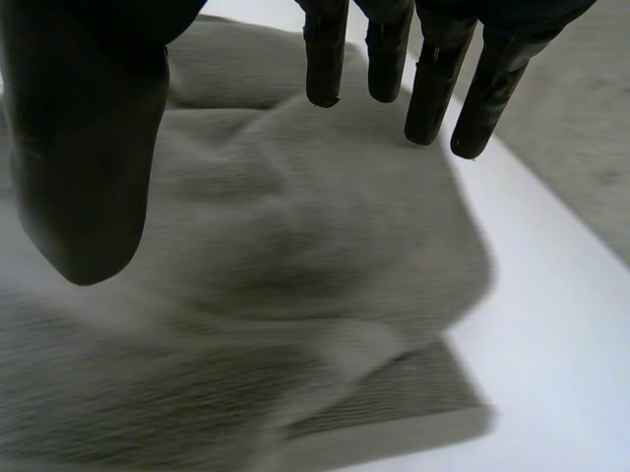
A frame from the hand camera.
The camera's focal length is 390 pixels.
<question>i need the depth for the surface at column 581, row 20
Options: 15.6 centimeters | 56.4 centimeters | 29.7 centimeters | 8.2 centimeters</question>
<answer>56.4 centimeters</answer>
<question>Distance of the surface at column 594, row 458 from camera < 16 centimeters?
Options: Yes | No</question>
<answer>No</answer>
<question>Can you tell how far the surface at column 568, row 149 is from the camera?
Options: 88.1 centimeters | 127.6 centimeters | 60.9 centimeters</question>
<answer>60.9 centimeters</answer>
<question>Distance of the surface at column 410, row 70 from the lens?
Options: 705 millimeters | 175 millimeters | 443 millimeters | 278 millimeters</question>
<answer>705 millimeters</answer>
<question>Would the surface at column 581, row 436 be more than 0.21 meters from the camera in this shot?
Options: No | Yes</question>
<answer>Yes</answer>
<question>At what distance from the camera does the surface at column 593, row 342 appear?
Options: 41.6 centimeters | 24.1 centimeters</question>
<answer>41.6 centimeters</answer>
